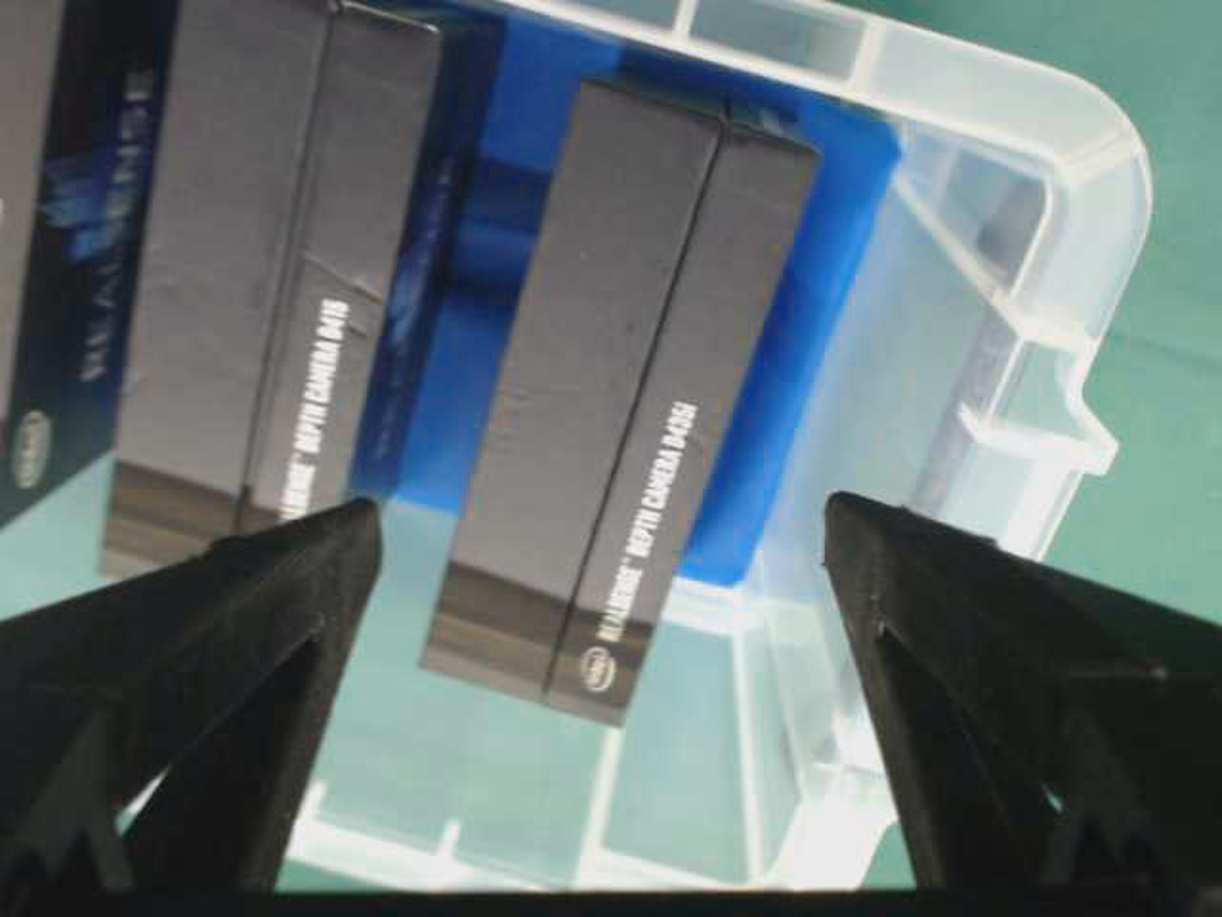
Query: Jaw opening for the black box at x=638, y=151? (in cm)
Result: Around 3.0 cm
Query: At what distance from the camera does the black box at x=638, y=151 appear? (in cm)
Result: Around 25.6 cm
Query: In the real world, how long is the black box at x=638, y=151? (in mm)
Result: Around 141 mm
